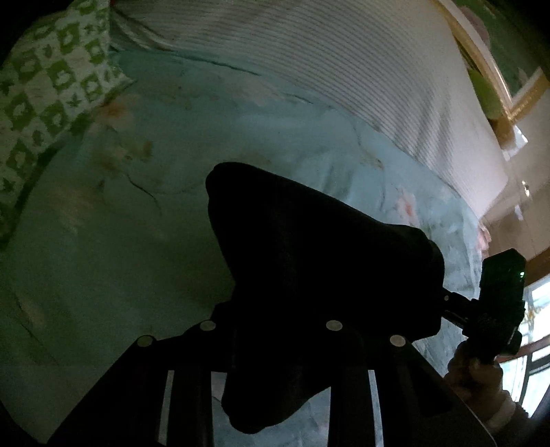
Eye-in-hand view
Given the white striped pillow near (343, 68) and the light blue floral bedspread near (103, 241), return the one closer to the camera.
light blue floral bedspread
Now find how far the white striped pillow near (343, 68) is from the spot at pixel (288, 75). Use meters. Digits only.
0.108
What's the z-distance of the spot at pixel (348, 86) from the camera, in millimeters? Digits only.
316
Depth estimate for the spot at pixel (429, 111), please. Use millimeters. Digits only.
333
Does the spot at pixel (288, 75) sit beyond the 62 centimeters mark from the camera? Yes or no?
no
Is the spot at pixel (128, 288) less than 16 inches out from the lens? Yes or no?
yes
